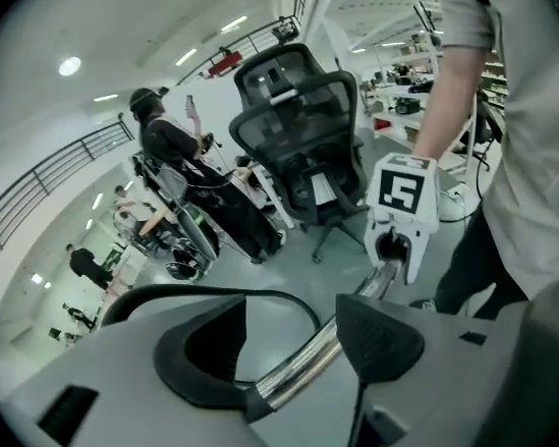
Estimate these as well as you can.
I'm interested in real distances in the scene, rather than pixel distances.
spatial distance the spot at (324, 240) to the spot at (285, 299) - 54.6 centimetres.
the spot at (324, 240) depth estimate - 117.5 centimetres.
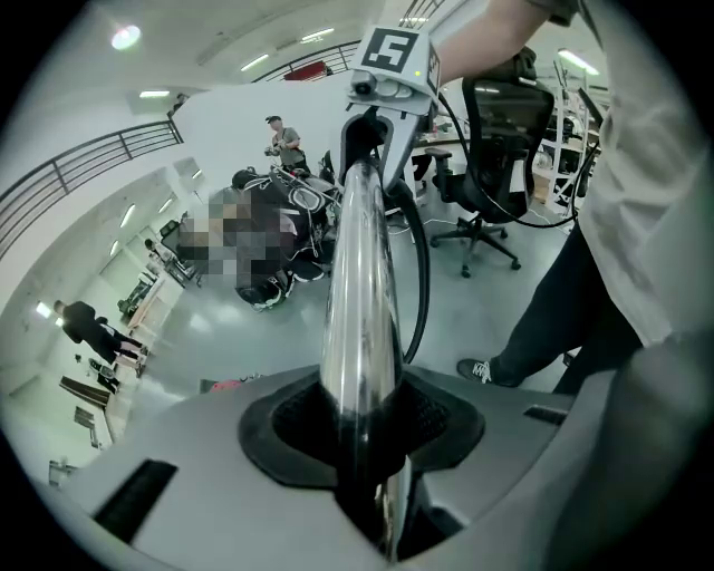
spatial distance the spot at (492, 301) to the spot at (471, 154) - 81.6 centimetres.
the spot at (492, 301) depth estimate - 85.2 centimetres.
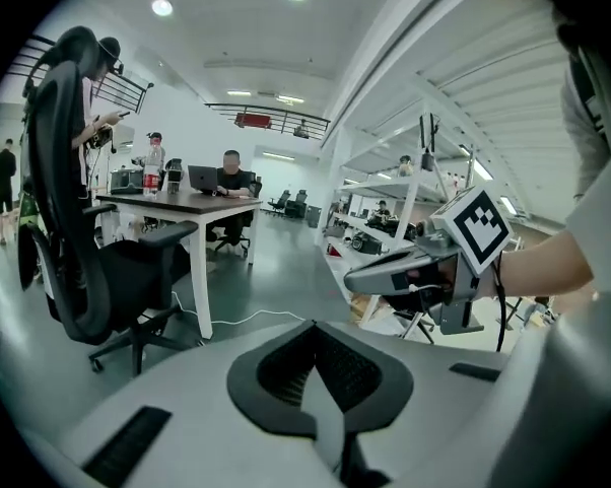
spatial distance the spot at (284, 126) to the spot at (226, 324) - 589.4 centimetres.
the spot at (180, 208) depth estimate - 52.6 centimetres.
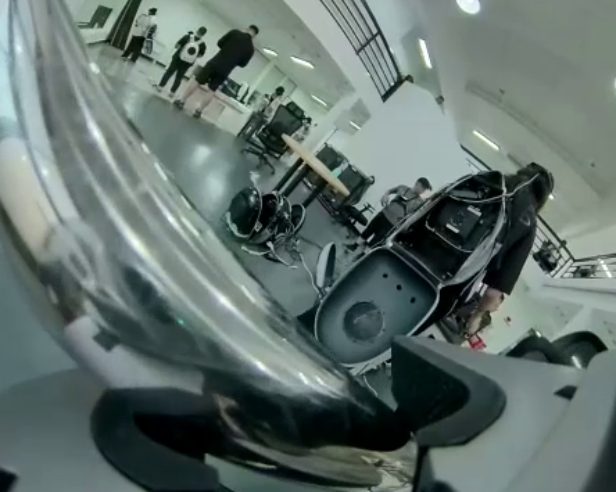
spatial distance the spot at (433, 160) to the spot at (165, 143) - 462.8 centimetres.
the spot at (226, 226) depth estimate - 160.3 centimetres.
